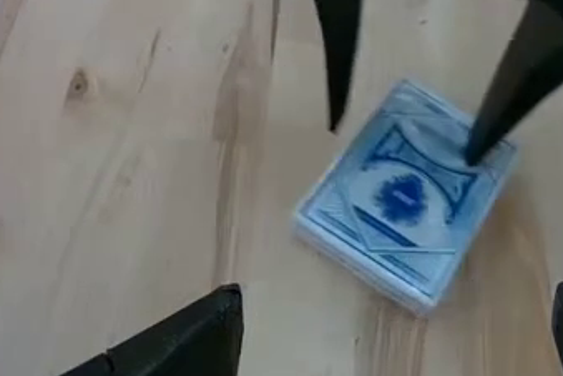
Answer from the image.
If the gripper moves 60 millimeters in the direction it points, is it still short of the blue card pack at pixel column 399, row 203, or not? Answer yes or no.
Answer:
Yes.
